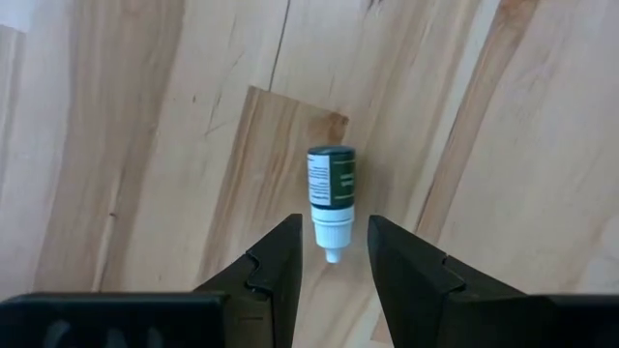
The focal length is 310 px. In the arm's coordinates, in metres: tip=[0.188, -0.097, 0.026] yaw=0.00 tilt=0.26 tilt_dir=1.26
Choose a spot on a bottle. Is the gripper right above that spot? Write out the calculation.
Bottle: pixel (330, 159)
Where the gripper would land: (336, 224)
Error right in the picture ~ -0.003 m
Error up in the picture ~ 0.025 m
Picture right, in the arm's axes = (cos(yaw), sin(yaw)) = (cos(0.00), sin(0.00)) = (1.000, 0.000)
Picture up, in the arm's axes = (-sin(yaw), cos(yaw)) = (0.000, 1.000)
Move = error right * picture right + error up * picture up = -0.003 * (1.000, 0.000) + 0.025 * (0.000, 1.000) = (-0.003, 0.025) m
New position = tip + move = (0.188, -0.097) + (-0.003, 0.025) = (0.185, -0.072) m
Length of the move = sqrt((-0.003)**2 + 0.025**2) = 0.025 m
Lined up (within 0.02 m)? 0.025 >= 0.02, so no
